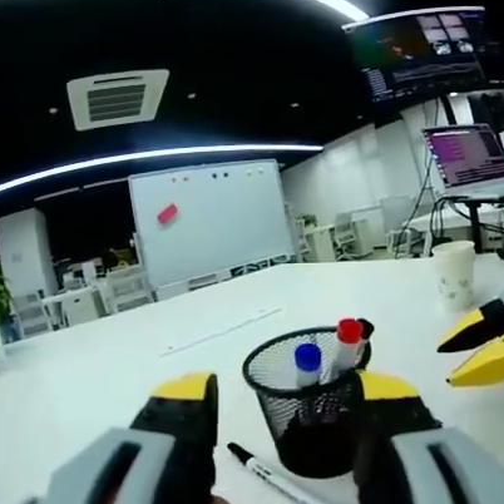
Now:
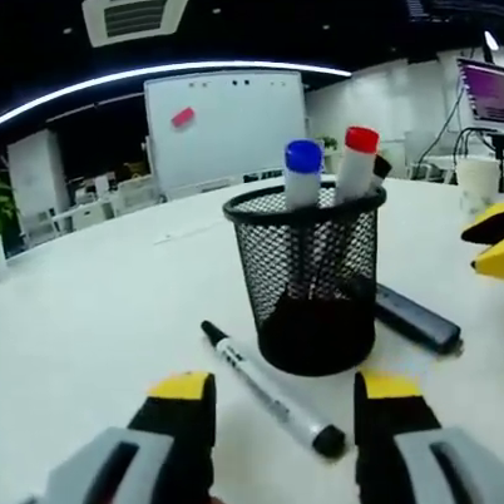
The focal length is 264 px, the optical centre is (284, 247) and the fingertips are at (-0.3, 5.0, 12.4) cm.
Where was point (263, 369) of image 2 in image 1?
[288, 479]
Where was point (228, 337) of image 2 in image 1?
[254, 457]
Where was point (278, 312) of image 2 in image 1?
[291, 431]
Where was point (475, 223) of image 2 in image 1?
[449, 337]
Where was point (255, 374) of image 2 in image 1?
[282, 483]
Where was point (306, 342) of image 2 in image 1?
[318, 457]
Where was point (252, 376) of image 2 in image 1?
[281, 485]
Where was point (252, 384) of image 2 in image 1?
[282, 490]
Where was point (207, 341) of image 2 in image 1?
[236, 459]
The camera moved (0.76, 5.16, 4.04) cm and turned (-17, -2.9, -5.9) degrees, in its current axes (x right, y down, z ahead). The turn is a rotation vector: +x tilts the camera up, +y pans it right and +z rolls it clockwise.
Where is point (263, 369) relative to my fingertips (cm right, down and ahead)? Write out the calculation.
Same point in image 1: (288, 479)
Lens distortion: too large to triangulate
Depth by eye ≈ 15.1 cm
Right of the camera ≈ -1.3 cm
Down from the camera ≈ 7.6 cm
Offset = (right, down, depth) − fingertips = (-1.3, 7.6, 15.1) − (-0.3, 5.0, 12.4) = (-1.0, 2.6, 2.7) cm
Would closing now pinch that exact spot? no
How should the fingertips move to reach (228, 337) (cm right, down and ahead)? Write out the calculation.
Same point in image 1: (254, 457)
Lens distortion: too large to triangulate
Depth by eye ≈ 16.5 cm
Right of the camera ≈ -3.7 cm
Down from the camera ≈ 6.0 cm
Offset = (right, down, depth) − fingertips = (-3.7, 6.0, 16.5) − (-0.3, 5.0, 12.4) = (-3.4, 1.0, 4.1) cm
Would closing now pinch that exact spot? no
